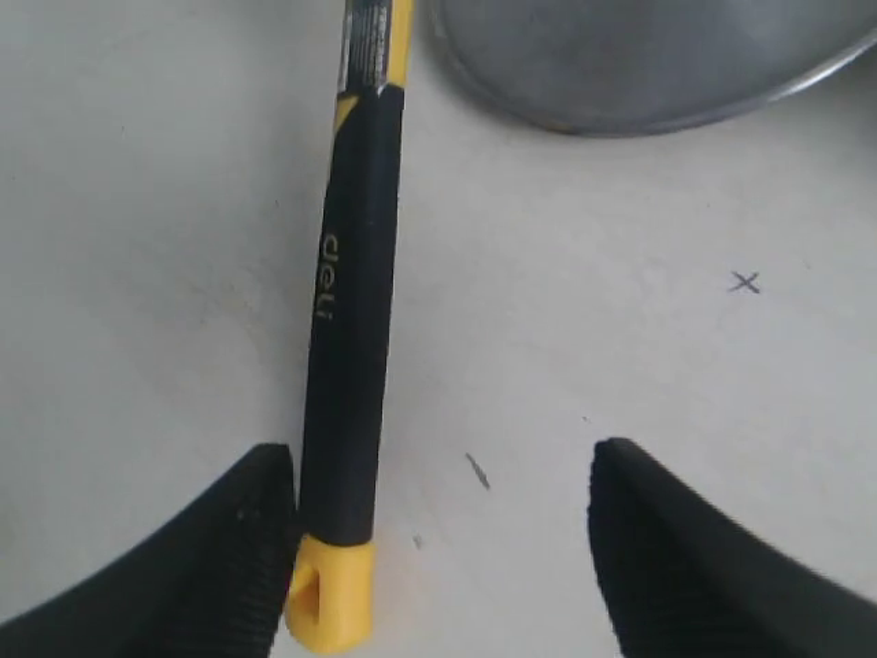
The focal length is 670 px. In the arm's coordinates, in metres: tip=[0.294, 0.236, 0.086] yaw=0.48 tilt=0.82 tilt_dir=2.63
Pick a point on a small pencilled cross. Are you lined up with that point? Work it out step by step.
Small pencilled cross: pixel (743, 284)
Going straight down, the gripper lands at: (611, 506)
Offset right in the picture ≈ 0.046 m
Offset up in the picture ≈ 0.066 m
Picture right, in the arm's axes = (cos(yaw), sin(yaw)) = (cos(0.48), sin(0.48)) = (0.887, 0.462)
Picture up, in the arm's axes = (-sin(yaw), cos(yaw)) = (-0.462, 0.887)
Move = offset right * picture right + offset up * picture up = 0.046 * (0.887, 0.462) + 0.066 * (-0.462, 0.887) = (0.010, 0.080) m
New position = tip + move = (0.294, 0.236) + (0.010, 0.080) = (0.304, 0.316) m
Length of the move = sqrt(0.010^2 + 0.080^2) = 0.081 m
Lined up (within 0.02 m)? 0.081 >= 0.02, so no
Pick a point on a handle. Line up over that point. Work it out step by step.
Handle: pixel (350, 303)
Going straight down, the gripper lands at: (611, 506)
Offset right in the picture ≈ -0.063 m
Offset up in the picture ≈ 0.059 m
Picture right, in the arm's axes = (cos(yaw), sin(yaw)) = (cos(0.48), sin(0.48)) = (0.887, 0.462)
Picture up, in the arm's axes = (-sin(yaw), cos(yaw)) = (-0.462, 0.887)
Move = offset right * picture right + offset up * picture up = -0.063 * (0.887, 0.462) + 0.059 * (-0.462, 0.887) = (-0.083, 0.023) m
New position = tip + move = (0.294, 0.236) + (-0.083, 0.023) = (0.211, 0.259) m
Length of the move = sqrt((-0.083)^2 + 0.023^2) = 0.086 m
Lined up to begin with (within 0.02 m)? 0.086 >= 0.02, so no
